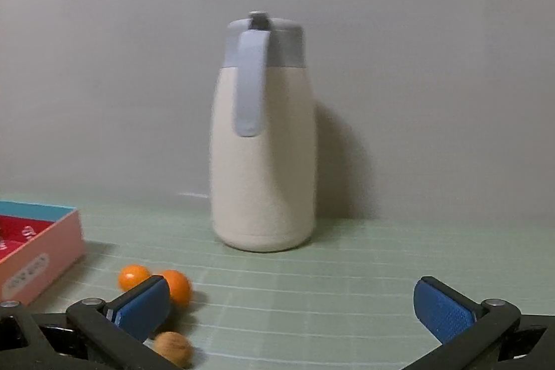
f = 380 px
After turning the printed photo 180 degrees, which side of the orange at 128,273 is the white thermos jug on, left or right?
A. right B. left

B.

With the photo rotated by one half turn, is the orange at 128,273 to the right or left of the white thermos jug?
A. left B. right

B.

